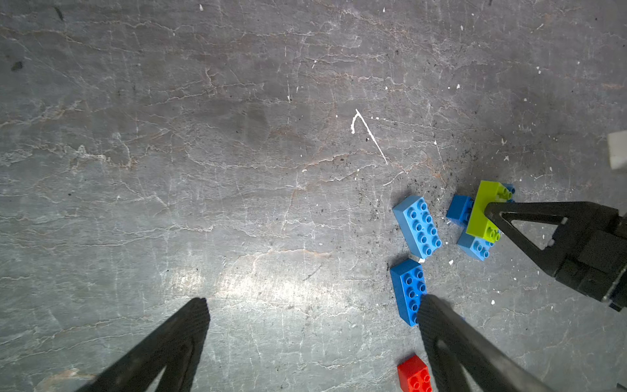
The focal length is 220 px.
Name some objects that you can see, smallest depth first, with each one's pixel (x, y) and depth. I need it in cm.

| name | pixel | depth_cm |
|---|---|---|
| light blue toy brick | [408, 277] | 24.7 |
| light blue toy brick | [419, 229] | 24.9 |
| dark blue toy brick | [459, 211] | 27.8 |
| light blue toy brick | [478, 248] | 28.2 |

